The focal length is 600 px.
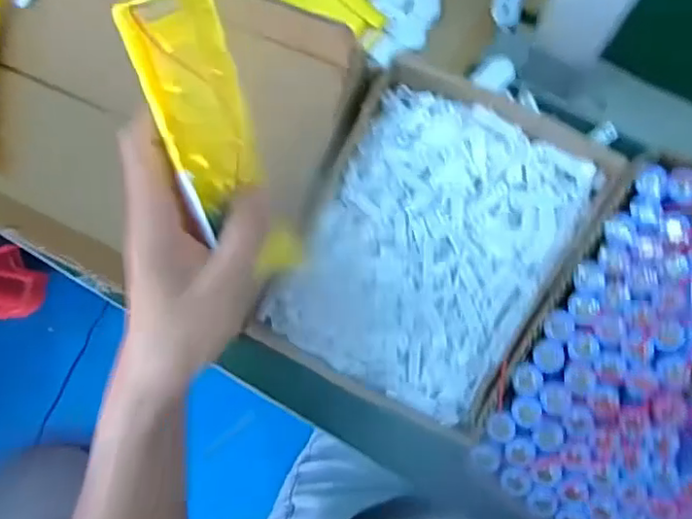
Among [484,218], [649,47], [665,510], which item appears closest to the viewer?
[665,510]

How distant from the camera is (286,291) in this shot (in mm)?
417

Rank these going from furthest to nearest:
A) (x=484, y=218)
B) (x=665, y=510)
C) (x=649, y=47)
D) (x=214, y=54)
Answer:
(x=649, y=47)
(x=484, y=218)
(x=665, y=510)
(x=214, y=54)

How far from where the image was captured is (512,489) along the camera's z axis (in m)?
0.369

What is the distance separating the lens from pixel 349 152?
410 mm

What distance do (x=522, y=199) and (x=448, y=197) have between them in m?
0.049

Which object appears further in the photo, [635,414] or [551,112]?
[551,112]

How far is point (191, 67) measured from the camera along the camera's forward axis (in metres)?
0.270

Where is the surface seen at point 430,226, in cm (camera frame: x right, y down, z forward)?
(5.9, -2.3, 42.6)

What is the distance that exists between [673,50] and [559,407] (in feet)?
1.675

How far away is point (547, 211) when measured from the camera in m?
0.405

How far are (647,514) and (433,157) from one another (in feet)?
0.836

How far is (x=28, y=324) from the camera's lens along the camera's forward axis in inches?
51.96

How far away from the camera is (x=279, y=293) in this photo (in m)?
0.418

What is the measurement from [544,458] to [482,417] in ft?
0.144

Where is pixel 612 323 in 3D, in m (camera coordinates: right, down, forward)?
(0.161, 0.038, 0.368)

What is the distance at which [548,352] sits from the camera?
0.371 m

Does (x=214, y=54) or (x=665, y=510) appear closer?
(x=214, y=54)

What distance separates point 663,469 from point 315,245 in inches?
10.00

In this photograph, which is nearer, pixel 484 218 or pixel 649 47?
pixel 484 218

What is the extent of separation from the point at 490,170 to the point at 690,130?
17.8cm

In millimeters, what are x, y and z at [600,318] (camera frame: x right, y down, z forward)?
(154, 36, 369)

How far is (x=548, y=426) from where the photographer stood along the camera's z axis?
14.53 inches
